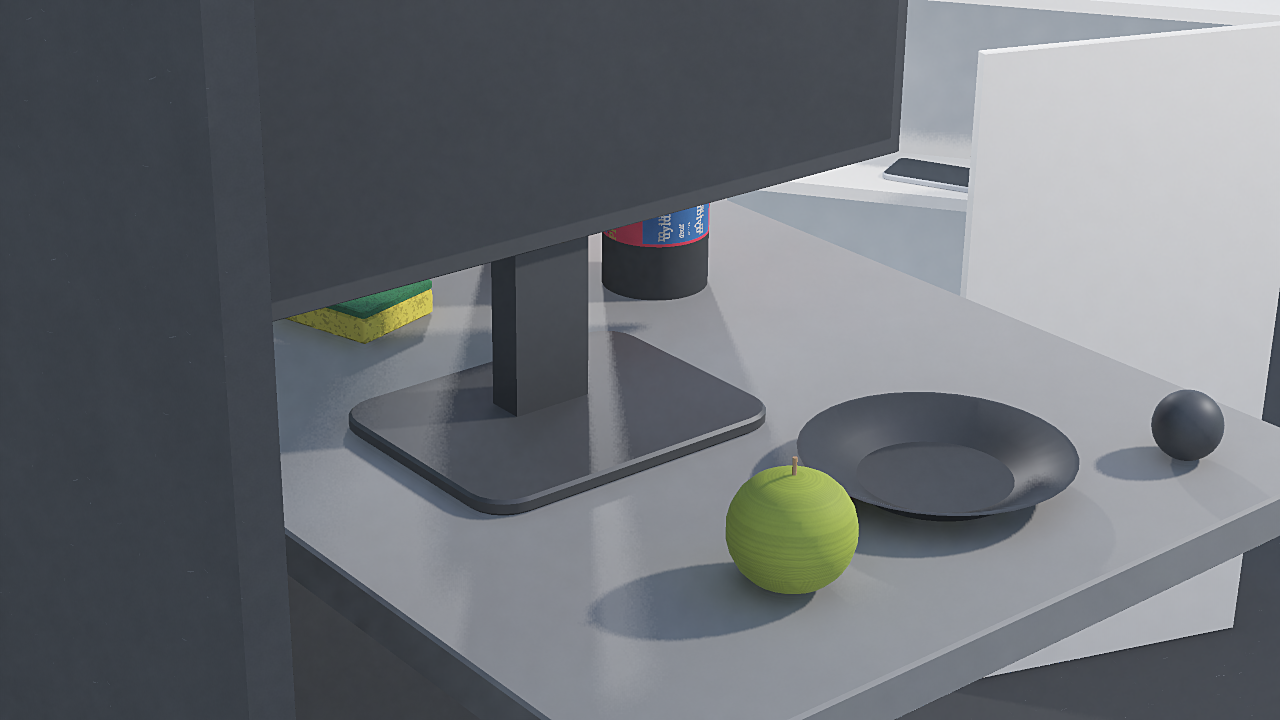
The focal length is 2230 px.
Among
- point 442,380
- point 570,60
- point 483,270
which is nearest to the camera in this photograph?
point 570,60

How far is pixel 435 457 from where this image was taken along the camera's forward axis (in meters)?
1.313

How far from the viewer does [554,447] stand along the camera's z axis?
4.355 ft

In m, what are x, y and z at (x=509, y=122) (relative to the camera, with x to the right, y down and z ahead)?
(-0.074, -0.135, 1.274)

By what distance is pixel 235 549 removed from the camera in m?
0.822

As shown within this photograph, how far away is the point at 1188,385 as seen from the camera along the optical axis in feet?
9.063

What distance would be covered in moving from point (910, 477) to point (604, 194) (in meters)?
0.248

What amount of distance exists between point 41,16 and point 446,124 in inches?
16.66

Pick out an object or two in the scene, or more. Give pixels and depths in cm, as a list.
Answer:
- monitor (524, 185): 129.7 cm

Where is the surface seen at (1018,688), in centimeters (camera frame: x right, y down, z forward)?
(47.6, 41.3, 281.0)

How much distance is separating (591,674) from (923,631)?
177 millimetres

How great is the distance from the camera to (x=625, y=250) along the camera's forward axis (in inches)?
61.31

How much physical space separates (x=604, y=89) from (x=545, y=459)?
0.220 meters

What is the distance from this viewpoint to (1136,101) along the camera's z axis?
2.571 metres

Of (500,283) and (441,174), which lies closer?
(441,174)

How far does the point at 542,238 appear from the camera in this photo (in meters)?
1.319

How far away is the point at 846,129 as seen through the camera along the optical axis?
1.455m

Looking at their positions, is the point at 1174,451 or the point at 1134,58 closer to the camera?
the point at 1174,451
